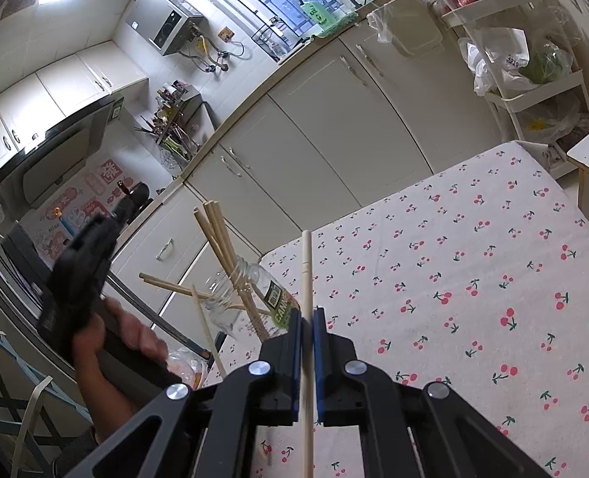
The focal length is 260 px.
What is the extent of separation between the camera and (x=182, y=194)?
1.40 m

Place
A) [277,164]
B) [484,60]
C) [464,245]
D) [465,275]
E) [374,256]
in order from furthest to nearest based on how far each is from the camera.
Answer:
1. [277,164]
2. [484,60]
3. [374,256]
4. [464,245]
5. [465,275]

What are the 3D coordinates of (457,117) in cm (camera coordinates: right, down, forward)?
(58.4, -45.6, 75.3)

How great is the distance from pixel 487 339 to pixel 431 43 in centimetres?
83.1

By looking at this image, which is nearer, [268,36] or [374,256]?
[374,256]

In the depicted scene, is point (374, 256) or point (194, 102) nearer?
point (374, 256)

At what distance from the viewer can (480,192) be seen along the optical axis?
247 millimetres

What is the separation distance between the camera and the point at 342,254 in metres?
0.37

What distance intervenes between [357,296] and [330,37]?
0.90 metres

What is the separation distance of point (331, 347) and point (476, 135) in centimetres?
104.4

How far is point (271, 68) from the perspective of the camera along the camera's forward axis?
1.35 metres

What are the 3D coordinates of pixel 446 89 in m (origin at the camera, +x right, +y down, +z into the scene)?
(0.518, -0.534, 0.696)

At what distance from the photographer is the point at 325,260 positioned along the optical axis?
0.39 m

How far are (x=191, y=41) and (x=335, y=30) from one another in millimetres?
1167

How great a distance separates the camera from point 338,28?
69.0cm

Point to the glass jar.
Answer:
(234, 300)

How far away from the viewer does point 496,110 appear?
62.0cm

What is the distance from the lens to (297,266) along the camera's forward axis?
1.427ft
